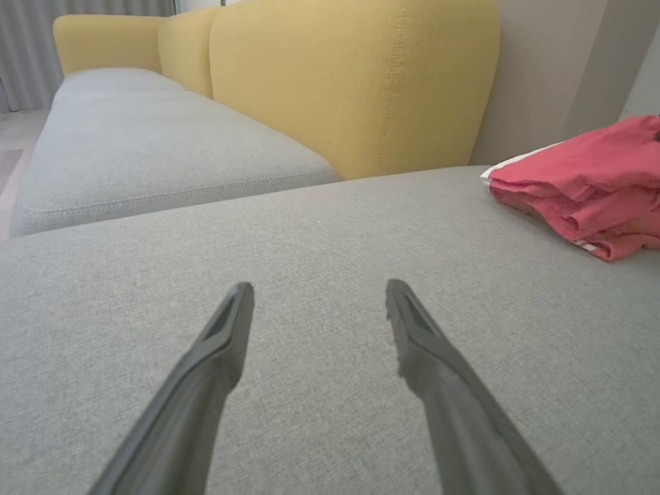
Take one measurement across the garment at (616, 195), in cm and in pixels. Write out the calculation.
Real size ~ 13.2 cm
Endpoints: (594, 130), (635, 251)
Size in pixels = sqrt((635 - 594)**2 + (251 - 130)**2) = 128 px
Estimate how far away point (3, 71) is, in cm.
252.6
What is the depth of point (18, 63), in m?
2.551
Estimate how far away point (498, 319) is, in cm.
23.9
